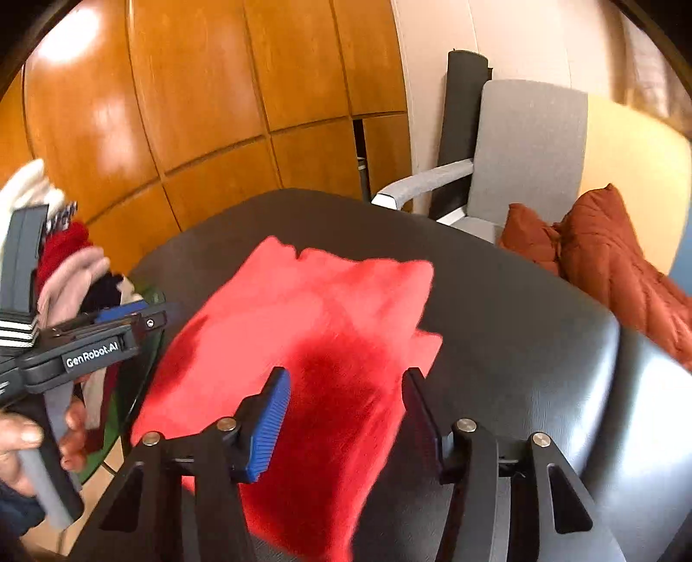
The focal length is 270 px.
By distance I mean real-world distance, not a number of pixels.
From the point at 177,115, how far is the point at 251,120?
0.807 ft

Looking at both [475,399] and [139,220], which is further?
[139,220]

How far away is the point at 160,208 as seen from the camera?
0.613 m

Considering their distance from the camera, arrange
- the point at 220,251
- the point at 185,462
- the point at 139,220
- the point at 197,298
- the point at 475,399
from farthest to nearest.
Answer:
1. the point at 139,220
2. the point at 220,251
3. the point at 197,298
4. the point at 475,399
5. the point at 185,462

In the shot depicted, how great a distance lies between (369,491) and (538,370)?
187mm

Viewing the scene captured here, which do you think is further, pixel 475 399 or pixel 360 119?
pixel 360 119

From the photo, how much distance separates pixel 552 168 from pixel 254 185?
940 mm

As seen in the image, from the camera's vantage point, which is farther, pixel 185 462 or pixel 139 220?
pixel 139 220

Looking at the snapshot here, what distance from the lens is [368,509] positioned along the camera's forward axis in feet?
0.475

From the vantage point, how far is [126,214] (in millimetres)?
541

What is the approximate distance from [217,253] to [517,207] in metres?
0.774

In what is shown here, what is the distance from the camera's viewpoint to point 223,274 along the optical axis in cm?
40.1

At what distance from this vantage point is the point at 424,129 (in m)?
1.067

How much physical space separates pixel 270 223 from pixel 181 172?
41.1 centimetres

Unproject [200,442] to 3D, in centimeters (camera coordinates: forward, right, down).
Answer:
(6.6, -4.5, 4.4)

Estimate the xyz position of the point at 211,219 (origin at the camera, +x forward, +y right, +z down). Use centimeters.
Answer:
(62.4, -35.6, -22.2)

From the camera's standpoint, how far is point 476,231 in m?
0.754

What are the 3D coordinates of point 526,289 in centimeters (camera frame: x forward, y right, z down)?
(27.8, 22.8, -1.6)

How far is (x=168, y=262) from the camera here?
1.588ft

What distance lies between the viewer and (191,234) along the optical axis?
1.881ft

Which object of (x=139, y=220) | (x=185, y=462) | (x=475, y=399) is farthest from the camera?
(x=139, y=220)

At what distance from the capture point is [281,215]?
1.778ft

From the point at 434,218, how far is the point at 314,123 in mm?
612
